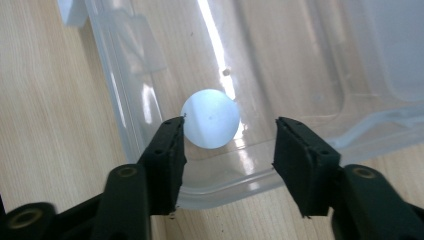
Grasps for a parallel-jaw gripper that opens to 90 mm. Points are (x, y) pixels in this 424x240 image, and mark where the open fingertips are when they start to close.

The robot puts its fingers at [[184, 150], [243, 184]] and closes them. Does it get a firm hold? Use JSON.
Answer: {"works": false, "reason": "misses"}

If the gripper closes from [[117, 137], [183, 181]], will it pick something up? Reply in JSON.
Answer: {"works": false, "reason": "finger_hits_object"}

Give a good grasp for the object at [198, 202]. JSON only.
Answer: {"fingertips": [[168, 179], [229, 210]]}

